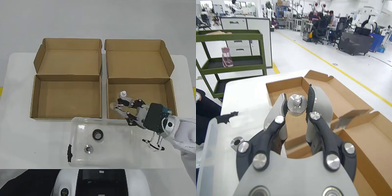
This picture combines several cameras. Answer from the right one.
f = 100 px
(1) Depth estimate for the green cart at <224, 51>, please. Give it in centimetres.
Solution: 108 cm or so.
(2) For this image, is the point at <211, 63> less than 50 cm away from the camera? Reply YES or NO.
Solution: NO.
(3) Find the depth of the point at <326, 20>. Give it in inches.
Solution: It's about 137 in away.
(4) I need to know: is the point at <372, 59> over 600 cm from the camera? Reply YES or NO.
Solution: NO.
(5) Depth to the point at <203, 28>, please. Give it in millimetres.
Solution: I'd say 3663 mm.
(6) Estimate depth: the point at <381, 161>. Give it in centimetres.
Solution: Around 25 cm.
